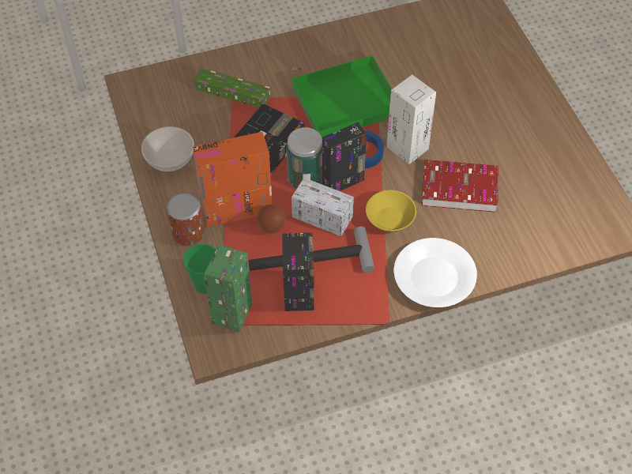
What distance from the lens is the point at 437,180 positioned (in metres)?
2.459

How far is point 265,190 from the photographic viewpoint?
2360mm

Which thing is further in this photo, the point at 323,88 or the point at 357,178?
the point at 323,88

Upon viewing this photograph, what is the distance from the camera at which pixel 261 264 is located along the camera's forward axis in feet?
7.634

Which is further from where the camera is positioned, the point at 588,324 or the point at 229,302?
the point at 588,324

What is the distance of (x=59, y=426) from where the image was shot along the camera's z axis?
2885 millimetres

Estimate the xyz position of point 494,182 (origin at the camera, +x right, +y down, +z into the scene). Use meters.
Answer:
(0.422, -0.128, 2.455)

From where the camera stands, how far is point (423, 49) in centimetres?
274.4

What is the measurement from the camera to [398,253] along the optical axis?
237.2cm

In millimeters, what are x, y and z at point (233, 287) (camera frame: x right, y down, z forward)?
(-167, 101, 2103)

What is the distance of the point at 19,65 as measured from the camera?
144.70 inches

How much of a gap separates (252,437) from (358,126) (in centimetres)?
98.6

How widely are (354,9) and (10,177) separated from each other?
1.377 m

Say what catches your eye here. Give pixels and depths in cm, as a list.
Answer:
- box [322,206]: 234.8 cm
- plate [435,272]: 233.8 cm

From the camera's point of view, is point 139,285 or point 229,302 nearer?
point 229,302

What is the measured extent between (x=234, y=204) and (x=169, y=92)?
45.3 cm

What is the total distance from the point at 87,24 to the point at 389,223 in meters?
1.863

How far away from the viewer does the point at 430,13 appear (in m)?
2.821
